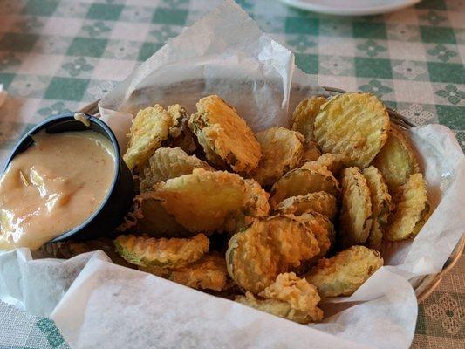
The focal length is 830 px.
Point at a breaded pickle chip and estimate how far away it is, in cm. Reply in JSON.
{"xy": [210, 199], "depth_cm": 42.9}
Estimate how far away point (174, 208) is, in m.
0.44
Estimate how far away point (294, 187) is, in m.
0.46
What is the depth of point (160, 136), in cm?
47.1
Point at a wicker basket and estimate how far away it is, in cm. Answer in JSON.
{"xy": [418, 283], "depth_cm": 41.2}
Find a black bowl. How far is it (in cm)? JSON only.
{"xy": [117, 186], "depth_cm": 43.0}
